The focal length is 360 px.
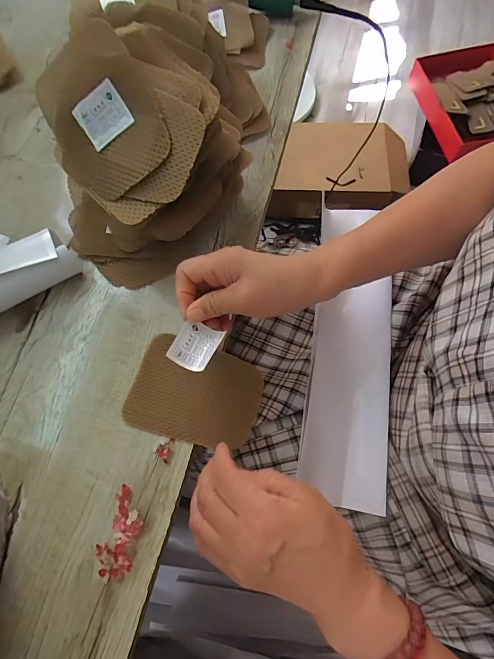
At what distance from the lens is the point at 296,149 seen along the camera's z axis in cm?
102.0

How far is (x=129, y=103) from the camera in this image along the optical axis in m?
0.317

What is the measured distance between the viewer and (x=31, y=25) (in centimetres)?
59.2

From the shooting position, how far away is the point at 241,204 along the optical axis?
447mm

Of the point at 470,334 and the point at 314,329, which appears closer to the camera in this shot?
the point at 470,334

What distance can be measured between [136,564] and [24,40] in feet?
2.477

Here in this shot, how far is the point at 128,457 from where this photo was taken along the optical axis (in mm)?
348

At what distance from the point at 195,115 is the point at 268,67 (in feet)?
1.011

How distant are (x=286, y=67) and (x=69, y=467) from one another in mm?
596

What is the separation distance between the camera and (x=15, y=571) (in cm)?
32.1

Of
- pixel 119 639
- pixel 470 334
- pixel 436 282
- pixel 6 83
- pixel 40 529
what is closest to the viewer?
pixel 470 334

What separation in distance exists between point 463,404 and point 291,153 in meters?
0.956

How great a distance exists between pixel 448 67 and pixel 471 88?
155 millimetres

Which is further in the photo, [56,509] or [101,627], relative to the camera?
[56,509]

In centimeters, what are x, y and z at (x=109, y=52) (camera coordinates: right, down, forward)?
(-11.6, -23.5, 30.8)

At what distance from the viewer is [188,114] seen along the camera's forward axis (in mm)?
313

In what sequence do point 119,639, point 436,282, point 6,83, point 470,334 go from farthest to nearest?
point 6,83, point 436,282, point 119,639, point 470,334

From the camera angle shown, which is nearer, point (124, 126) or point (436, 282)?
point (124, 126)

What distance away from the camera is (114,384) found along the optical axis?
375mm

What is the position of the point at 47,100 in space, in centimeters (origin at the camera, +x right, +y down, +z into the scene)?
(-18.3, -20.9, 33.2)

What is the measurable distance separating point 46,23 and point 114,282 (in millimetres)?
504

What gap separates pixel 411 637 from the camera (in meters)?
0.222

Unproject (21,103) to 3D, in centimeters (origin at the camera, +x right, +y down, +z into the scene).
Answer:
(-33.2, -33.2, 53.5)
